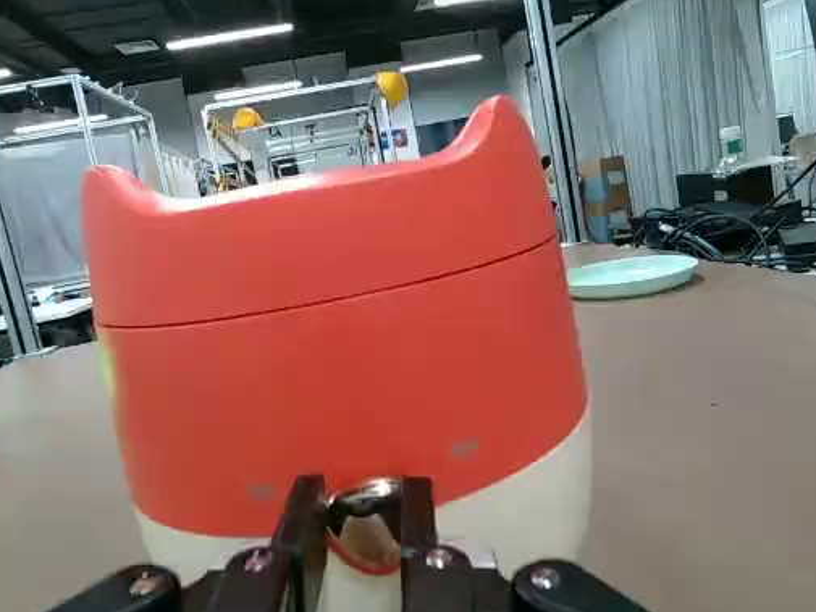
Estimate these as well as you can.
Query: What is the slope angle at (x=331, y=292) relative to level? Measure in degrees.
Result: 84
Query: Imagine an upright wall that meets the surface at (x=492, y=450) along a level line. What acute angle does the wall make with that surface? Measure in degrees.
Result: 2
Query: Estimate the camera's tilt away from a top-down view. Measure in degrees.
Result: 80
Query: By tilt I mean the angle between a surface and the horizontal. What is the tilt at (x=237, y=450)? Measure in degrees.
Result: 85
